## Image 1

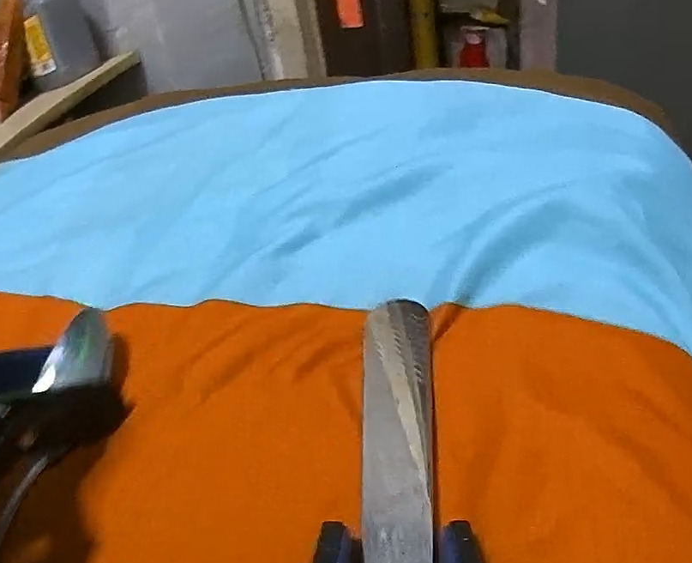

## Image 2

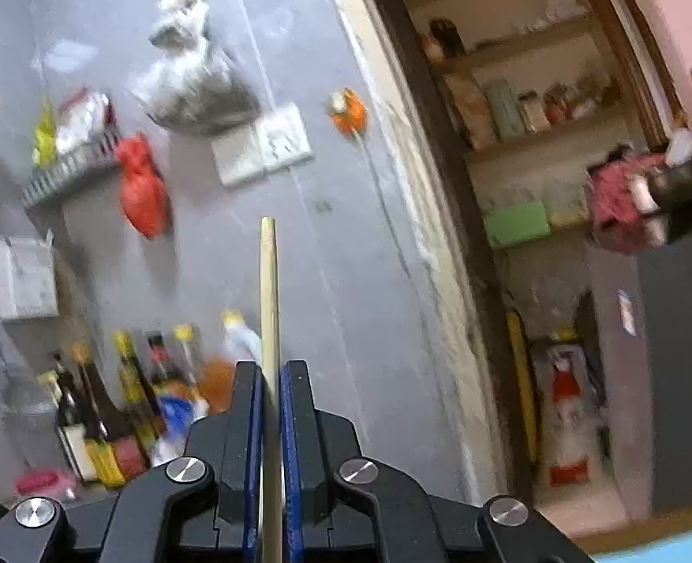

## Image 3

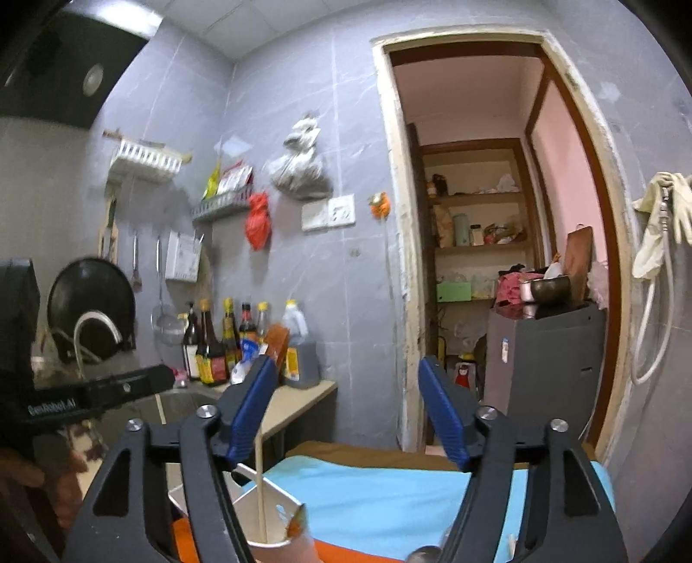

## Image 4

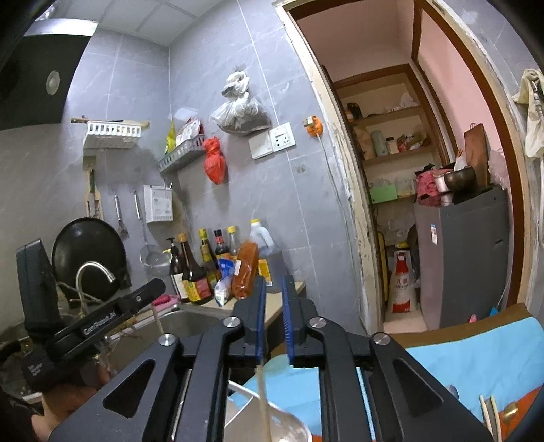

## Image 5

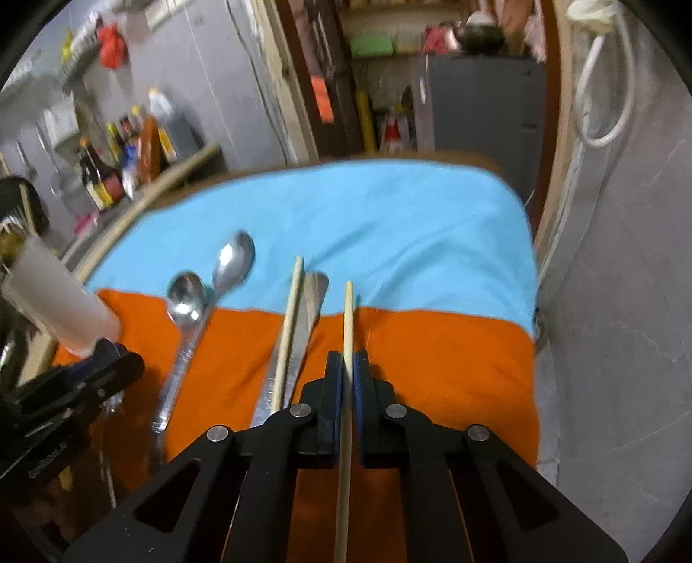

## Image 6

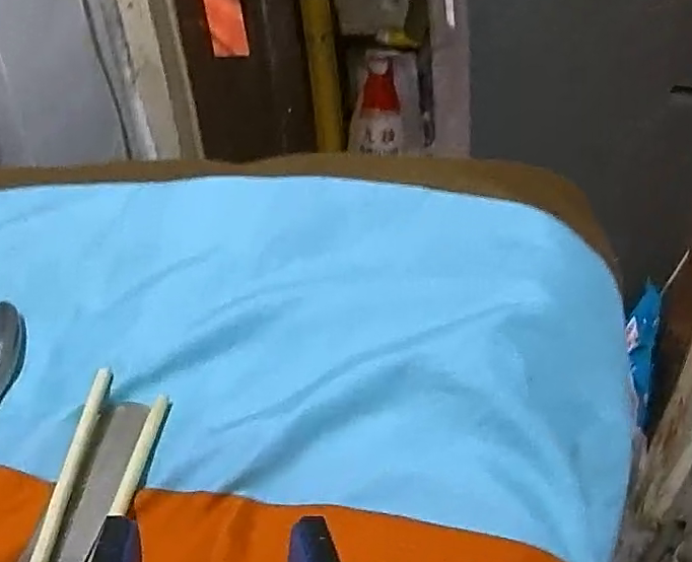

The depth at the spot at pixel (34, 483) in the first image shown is 14.4 centimetres.
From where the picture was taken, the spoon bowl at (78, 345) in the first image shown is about 16.9 centimetres away.
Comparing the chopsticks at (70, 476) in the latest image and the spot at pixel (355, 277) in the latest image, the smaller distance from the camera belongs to the chopsticks at (70, 476) in the latest image.
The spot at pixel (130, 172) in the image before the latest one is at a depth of 52.9 centimetres.
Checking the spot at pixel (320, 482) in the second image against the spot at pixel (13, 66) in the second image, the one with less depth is the spot at pixel (320, 482) in the second image.
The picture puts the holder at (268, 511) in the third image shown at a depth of 17.2 centimetres.
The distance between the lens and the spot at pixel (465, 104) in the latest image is 103.1 centimetres.
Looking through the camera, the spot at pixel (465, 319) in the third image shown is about 178.5 centimetres away.
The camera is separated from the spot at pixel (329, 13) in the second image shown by 71.1 centimetres.
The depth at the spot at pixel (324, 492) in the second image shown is 7.5 centimetres.
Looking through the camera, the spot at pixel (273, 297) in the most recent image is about 21.9 centimetres away.
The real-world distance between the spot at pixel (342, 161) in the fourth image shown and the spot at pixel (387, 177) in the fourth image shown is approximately 138.3 centimetres.
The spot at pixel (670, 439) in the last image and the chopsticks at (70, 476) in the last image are 94.9 centimetres apart.
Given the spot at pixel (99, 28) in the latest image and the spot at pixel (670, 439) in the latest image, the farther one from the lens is the spot at pixel (670, 439) in the latest image.
